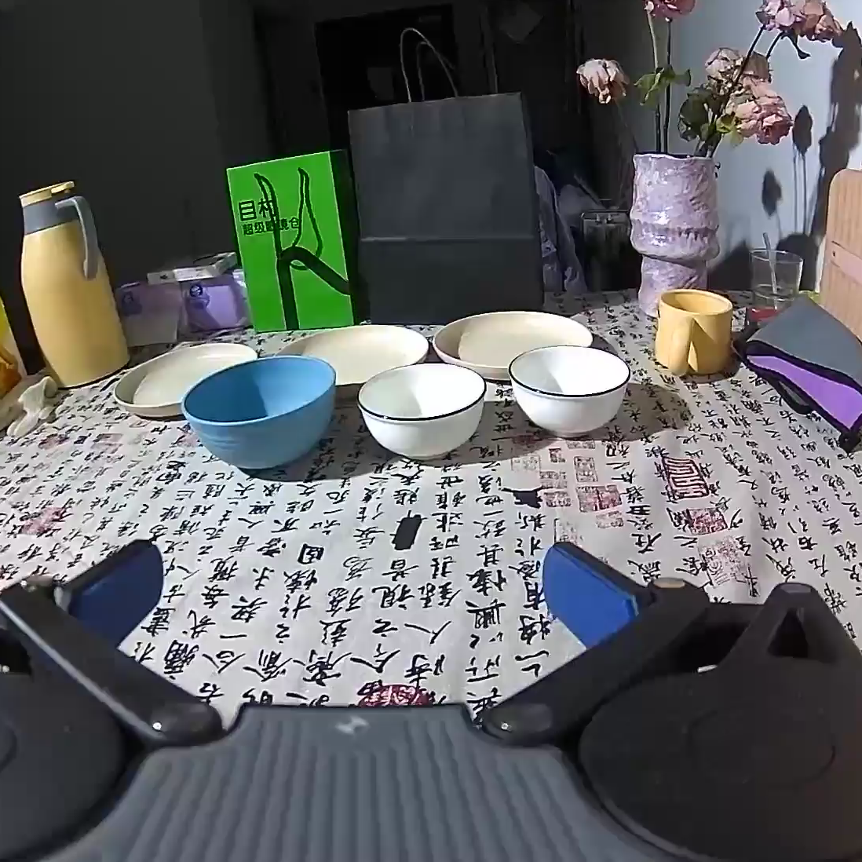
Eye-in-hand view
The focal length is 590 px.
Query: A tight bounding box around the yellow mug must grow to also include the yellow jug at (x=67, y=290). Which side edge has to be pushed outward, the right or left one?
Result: Left.
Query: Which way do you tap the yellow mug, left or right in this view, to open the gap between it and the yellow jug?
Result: Right.
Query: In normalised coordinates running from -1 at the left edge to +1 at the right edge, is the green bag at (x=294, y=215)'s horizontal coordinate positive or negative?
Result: Negative.
